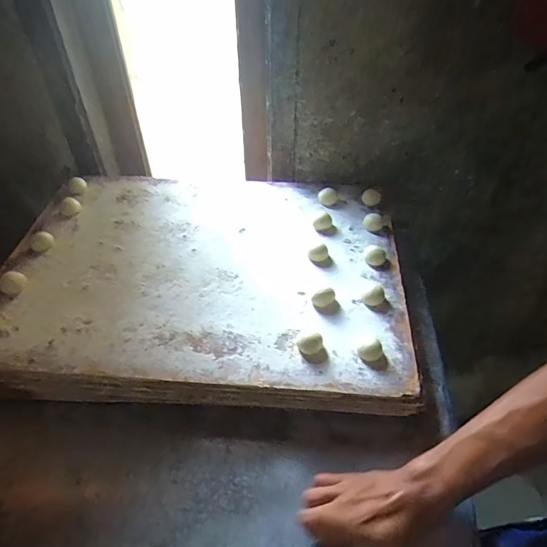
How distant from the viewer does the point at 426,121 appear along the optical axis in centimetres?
78.3

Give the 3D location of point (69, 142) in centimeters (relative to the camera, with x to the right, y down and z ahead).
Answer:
(-41.1, -26.5, 84.0)

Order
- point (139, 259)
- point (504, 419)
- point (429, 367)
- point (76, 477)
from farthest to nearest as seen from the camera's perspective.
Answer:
point (139, 259) → point (429, 367) → point (76, 477) → point (504, 419)

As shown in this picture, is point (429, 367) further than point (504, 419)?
Yes

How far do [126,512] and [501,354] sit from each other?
109.1 cm

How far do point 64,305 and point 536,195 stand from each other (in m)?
0.916

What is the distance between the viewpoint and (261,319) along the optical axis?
1.860 ft

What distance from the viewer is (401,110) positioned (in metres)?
0.735

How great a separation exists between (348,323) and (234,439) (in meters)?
0.209

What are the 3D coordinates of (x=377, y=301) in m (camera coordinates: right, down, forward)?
(0.144, 0.039, 0.576)

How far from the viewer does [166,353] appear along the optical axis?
1.741 ft

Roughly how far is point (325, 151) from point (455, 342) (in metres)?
0.690

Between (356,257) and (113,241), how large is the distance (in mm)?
400

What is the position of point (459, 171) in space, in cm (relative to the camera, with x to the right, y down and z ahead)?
(37.6, -20.7, 84.2)

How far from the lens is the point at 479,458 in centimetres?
40.1

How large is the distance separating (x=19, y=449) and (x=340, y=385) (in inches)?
15.82

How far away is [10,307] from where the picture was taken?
0.595m

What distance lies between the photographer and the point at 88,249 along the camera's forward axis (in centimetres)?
68.4

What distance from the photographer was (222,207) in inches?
29.73

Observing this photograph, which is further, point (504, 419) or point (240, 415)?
point (240, 415)

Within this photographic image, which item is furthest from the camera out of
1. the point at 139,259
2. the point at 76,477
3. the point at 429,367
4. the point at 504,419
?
the point at 139,259

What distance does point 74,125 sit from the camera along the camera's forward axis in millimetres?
816

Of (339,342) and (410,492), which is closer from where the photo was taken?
(410,492)
